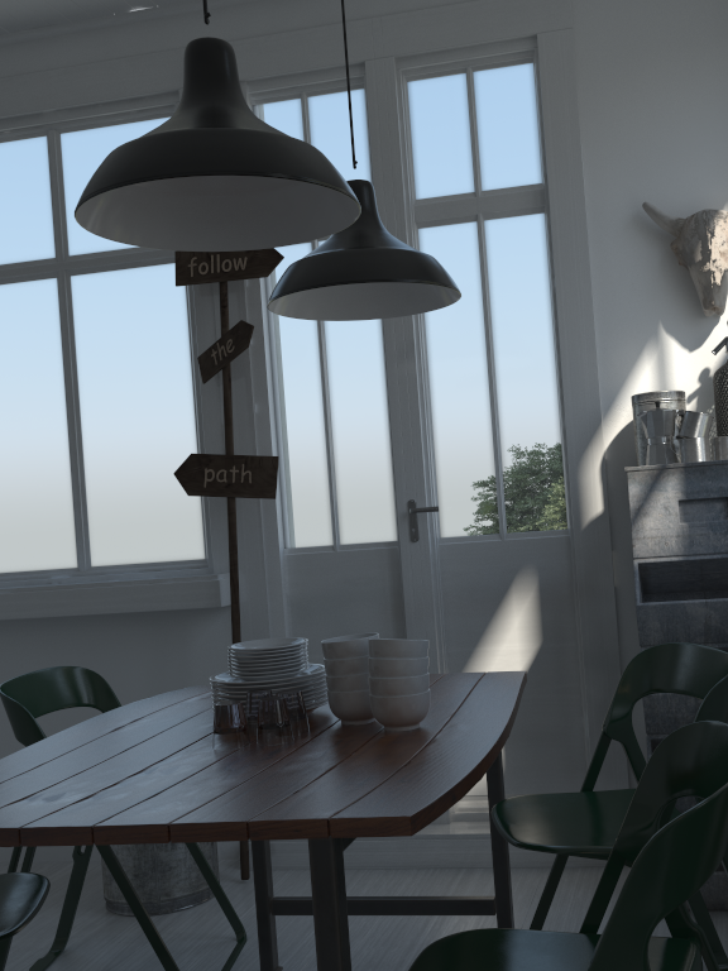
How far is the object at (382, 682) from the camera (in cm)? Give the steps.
Opposite edges: (327, 683), (430, 683)
Physical span ≈ 24.6 cm
Apparent span = 430 - 327 = 103 px
Focal length ≈ 1120 px
Depth = focal length * physical span / apparent span = 1120 * 24.6 / 103 = 267.5 cm
